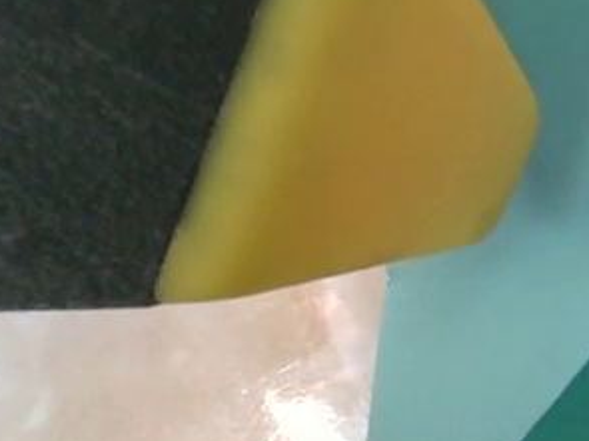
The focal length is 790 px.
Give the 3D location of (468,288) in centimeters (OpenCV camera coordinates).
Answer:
(2.1, 0.8, 9.4)

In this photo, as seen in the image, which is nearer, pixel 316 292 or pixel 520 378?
pixel 520 378

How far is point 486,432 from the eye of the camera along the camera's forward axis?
91 millimetres

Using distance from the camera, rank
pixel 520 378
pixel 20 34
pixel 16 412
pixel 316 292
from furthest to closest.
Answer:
pixel 16 412
pixel 316 292
pixel 520 378
pixel 20 34

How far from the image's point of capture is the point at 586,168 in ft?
0.296

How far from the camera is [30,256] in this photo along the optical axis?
2.04 inches

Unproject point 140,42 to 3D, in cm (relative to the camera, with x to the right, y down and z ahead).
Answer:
(-0.9, -1.1, 5.0)

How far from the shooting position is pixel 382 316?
0.337 feet

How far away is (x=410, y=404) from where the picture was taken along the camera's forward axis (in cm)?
9.7

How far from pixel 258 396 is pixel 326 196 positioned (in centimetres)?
6.9

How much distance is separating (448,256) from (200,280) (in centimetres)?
4.8

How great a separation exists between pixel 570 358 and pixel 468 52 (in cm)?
4.3

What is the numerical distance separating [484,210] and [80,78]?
0.133ft

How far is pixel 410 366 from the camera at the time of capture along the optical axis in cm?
9.8

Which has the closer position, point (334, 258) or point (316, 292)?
point (334, 258)

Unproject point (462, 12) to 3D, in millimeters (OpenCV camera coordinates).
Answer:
(13, -16, 61)

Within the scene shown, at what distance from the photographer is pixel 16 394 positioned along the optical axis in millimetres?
150

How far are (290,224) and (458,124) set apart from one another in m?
0.019

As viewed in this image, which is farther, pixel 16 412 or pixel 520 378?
pixel 16 412

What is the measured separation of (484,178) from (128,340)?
82mm

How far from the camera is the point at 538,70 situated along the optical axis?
0.316ft

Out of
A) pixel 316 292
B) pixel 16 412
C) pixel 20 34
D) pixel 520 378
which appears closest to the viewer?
pixel 20 34

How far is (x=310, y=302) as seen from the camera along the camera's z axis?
0.118 metres
